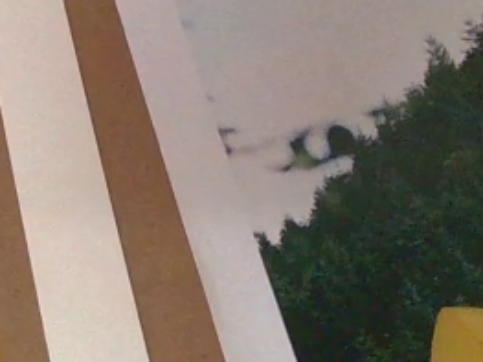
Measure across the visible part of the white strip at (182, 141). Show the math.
Actual span ~ 1.5 cm
Endpoints: (162, 148), (215, 131)
Span in pixels = sqrt((215 - 162)**2 + (148 - 131)**2) = 56 px
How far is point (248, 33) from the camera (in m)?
0.203
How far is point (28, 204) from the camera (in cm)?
19.9
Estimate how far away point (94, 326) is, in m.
0.186
